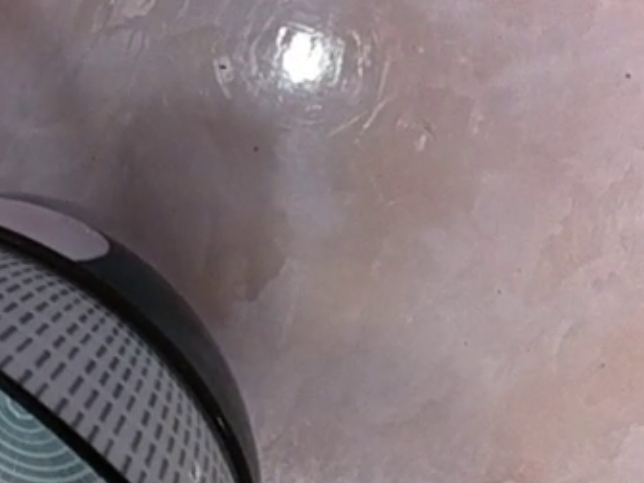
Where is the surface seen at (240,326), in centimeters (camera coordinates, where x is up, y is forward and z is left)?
(-2.1, 16.2, 2.0)

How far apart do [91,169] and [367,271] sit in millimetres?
70

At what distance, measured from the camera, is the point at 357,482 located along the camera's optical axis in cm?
17.3

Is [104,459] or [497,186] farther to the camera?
[497,186]

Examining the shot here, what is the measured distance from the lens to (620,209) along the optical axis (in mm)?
167

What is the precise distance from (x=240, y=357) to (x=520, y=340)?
0.072m

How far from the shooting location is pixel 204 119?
153 millimetres

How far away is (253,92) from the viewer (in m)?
0.153

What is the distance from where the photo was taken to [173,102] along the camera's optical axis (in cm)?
15.1

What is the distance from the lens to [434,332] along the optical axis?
16.7cm

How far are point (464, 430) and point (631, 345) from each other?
0.052 m

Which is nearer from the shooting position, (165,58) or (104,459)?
(104,459)

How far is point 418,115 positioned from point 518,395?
7.8 cm

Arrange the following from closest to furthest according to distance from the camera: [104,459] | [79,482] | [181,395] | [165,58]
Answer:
[104,459], [181,395], [79,482], [165,58]

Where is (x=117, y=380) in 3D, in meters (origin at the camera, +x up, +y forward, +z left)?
(-0.017, 0.078, 0.024)

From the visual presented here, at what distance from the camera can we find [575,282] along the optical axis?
16.9cm

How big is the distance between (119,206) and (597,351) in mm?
130

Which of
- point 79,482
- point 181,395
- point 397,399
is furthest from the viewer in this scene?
point 397,399

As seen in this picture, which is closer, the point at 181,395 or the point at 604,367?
the point at 181,395

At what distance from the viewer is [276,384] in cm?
16.6

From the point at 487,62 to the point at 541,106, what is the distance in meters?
0.017

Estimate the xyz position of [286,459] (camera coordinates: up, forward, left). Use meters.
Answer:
(-0.056, 0.170, 0.008)

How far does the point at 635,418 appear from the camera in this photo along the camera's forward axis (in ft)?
0.587
